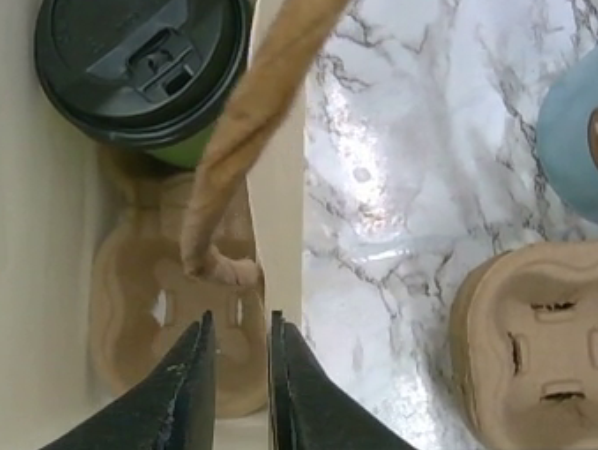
The point at (164,27) has a depth from the camera of 27.0cm.
From where the picture was taken, the point at (133,345) is about 36.6cm away.
The estimated depth of the point at (597,253) from the camera is 31.3cm.
The depth of the point at (152,364) is 37.5cm.
Of the point at (6,9) and the point at (427,417), nearest the camera position is the point at (6,9).
The distance from the point at (427,417) to the point at (6,9) is 29.6cm.
The direct distance between the point at (152,364) and the point at (350,233) works out to 13.4cm.
